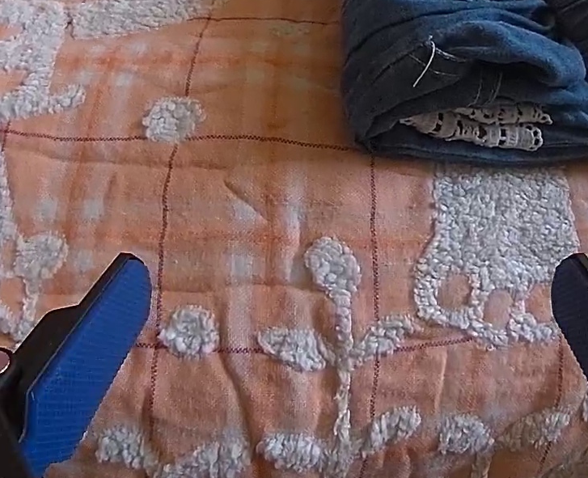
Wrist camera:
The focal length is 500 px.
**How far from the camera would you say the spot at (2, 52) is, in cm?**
19.9 cm

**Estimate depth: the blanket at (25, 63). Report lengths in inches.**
7.7 in

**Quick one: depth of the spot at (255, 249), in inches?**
6.8 in

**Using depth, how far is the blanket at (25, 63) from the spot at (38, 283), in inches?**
4.1 in

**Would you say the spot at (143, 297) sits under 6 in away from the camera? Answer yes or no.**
yes

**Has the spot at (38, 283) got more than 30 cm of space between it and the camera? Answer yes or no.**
no

